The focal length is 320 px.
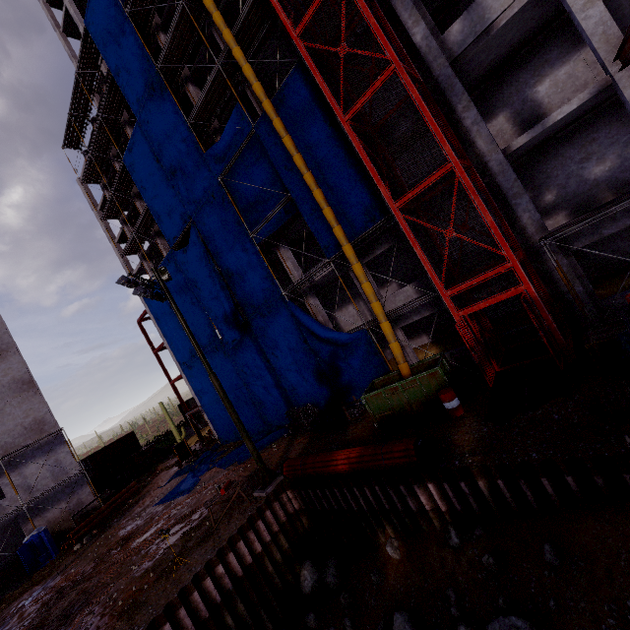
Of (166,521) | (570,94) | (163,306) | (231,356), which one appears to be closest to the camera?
(570,94)

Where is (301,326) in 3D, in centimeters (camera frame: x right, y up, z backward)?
(-79, -67, -1878)

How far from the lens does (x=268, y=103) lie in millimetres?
15047

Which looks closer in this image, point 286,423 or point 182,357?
point 286,423

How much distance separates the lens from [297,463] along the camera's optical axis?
43.4 ft

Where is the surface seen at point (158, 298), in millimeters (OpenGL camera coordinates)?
(-7701, 802, -15547)

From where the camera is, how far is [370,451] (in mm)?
10703

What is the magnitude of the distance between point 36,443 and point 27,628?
16459mm

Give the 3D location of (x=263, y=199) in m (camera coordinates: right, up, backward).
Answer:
(-2.99, 6.68, -18.20)

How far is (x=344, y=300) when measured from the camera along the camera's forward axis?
77.4 ft

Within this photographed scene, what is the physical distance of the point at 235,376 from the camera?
80.0 feet

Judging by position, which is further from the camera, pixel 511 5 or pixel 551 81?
pixel 551 81

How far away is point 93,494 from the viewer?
2742cm

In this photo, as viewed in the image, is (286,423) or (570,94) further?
(286,423)

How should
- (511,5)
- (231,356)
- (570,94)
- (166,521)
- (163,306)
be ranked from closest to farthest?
1. (511,5)
2. (570,94)
3. (166,521)
4. (231,356)
5. (163,306)

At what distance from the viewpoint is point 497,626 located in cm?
659

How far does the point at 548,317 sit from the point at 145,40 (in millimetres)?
29158

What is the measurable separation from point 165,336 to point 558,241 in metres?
29.0

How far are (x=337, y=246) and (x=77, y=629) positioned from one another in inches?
715

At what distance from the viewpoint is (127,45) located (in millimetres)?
20297

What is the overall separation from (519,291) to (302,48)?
12.6 m

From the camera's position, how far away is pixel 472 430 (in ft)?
32.7

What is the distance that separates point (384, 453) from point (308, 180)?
12125 millimetres
